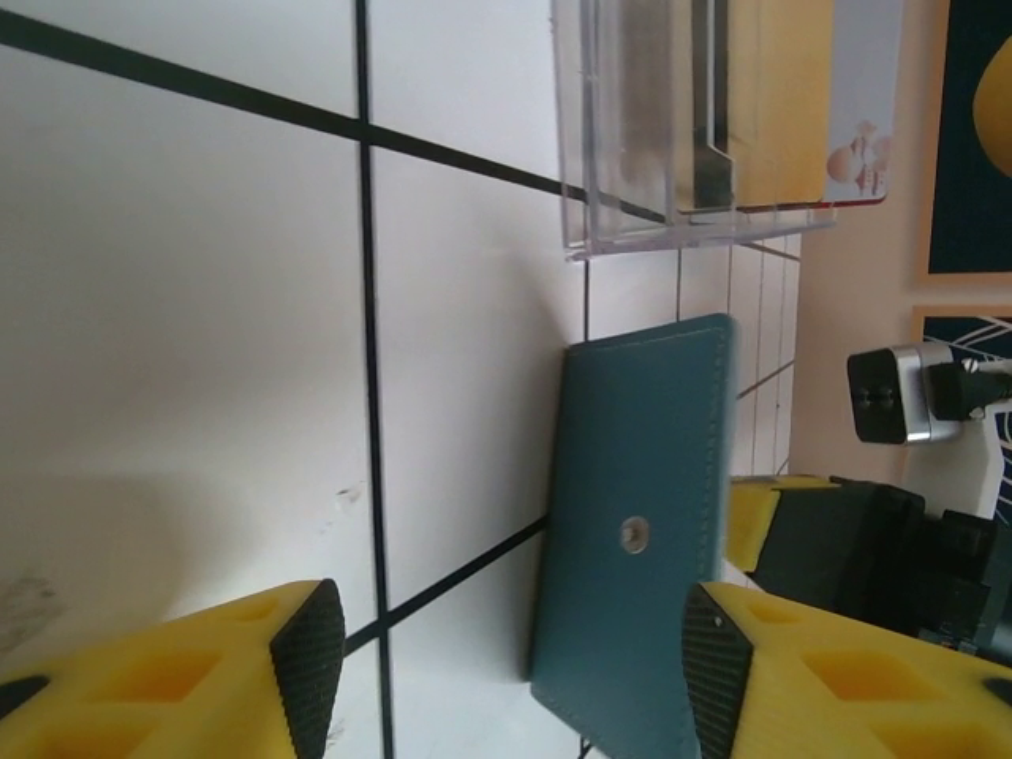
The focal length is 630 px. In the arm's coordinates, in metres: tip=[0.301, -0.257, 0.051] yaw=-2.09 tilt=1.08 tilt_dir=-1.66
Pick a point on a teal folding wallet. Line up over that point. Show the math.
Teal folding wallet: at (644, 434)
Spot straight below the gripper: (314, 558)
Gap right in the picture ≈ 0.079 m
Gap up in the picture ≈ 0.015 m
Picture right, in the arm's axes = (cos(yaw), sin(yaw)) = (cos(-2.09), sin(-2.09)) = (-0.496, -0.868)
Picture up, in the arm's axes = (-sin(yaw), cos(yaw)) = (0.868, -0.496)
Move = gap right * picture right + gap up * picture up = 0.079 * (-0.496, -0.868) + 0.015 * (0.868, -0.496) = (-0.026, -0.076) m
Goal = tip + move = (0.301, -0.257) + (-0.026, -0.076) = (0.275, -0.333) m
Length of the move = sqrt((-0.026)^2 + (-0.076)^2) = 0.080 m
Lined up already (within 0.02 m)? 0.080 >= 0.02, so no
